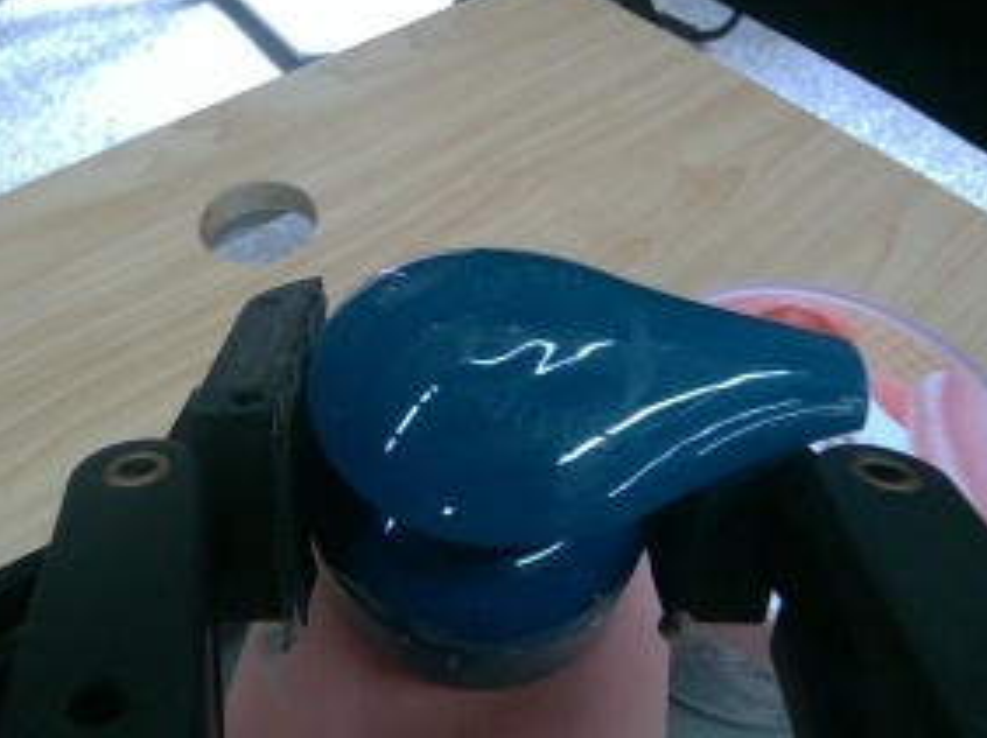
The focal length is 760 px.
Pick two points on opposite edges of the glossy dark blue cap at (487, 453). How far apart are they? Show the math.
Real size ≈ 4.9 cm
Opposite edges: (333, 573), (684, 300)
Apparent size = √((684 - 333)² + (573 - 300)²) = 445 px
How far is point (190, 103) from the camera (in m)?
1.399
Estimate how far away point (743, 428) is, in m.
0.074
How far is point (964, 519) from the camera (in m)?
0.064
